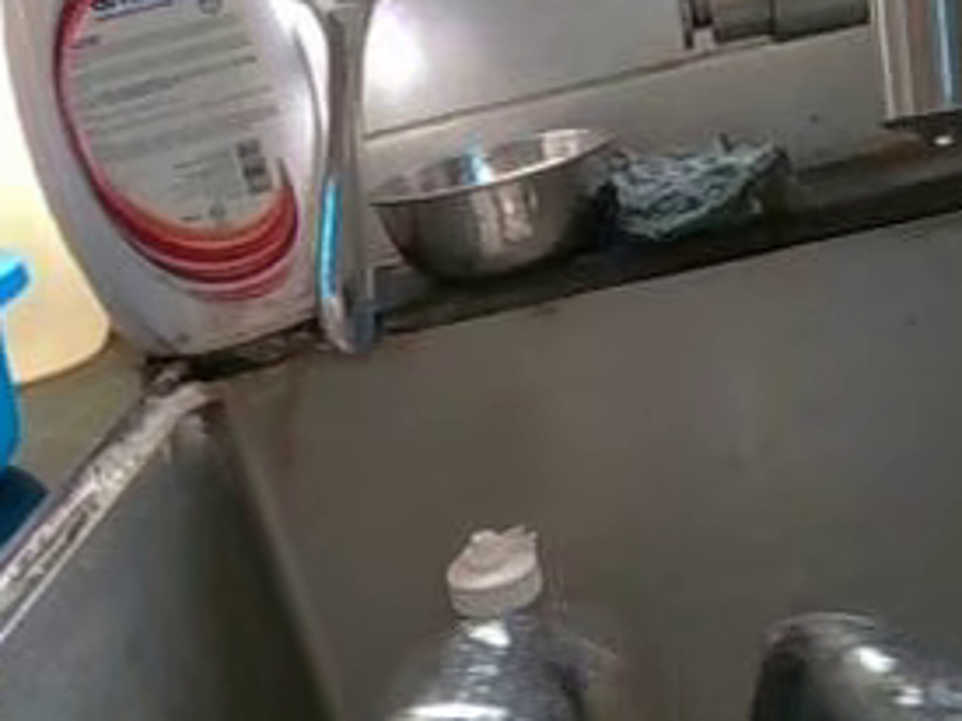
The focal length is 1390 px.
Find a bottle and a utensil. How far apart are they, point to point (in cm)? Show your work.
Bottle: pixel (166, 103), depth ≈ 43.4 cm
Utensil: pixel (484, 211), depth ≈ 44.8 cm
Gap across the image ≈ 10.4 cm
Depth gap = 44.8 - 43.4 = 1.4 cm
Straight-line distance = √(gap across the image² + depth gap²) = √(10.4² + 1.4²) = 10.5 cm
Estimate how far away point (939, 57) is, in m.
0.263
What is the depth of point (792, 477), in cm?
48.9
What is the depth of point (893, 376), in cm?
47.3
